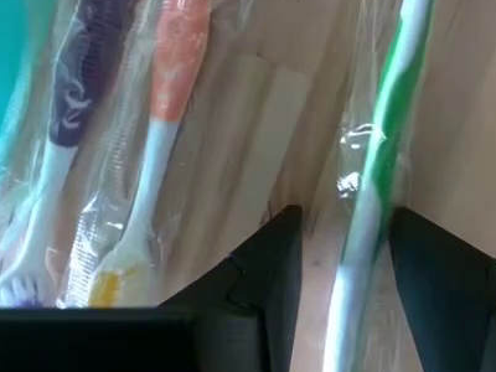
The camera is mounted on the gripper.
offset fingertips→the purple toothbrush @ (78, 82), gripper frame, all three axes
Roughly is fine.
The purple toothbrush @ (78, 82) is 3 inches to the left, 2 inches up and 0 inches forward.
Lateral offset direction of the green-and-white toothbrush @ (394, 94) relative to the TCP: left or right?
Right.
